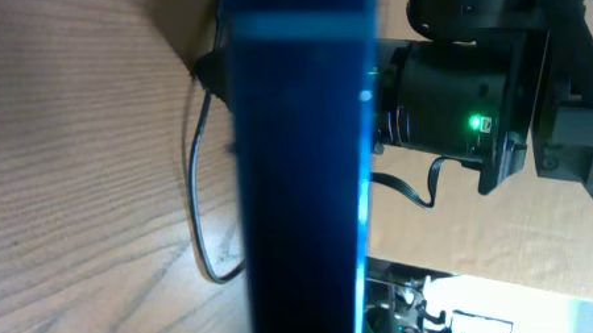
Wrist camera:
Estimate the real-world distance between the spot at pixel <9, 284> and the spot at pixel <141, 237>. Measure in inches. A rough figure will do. 3
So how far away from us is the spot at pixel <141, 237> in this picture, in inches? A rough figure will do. 11
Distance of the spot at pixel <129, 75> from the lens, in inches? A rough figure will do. 10
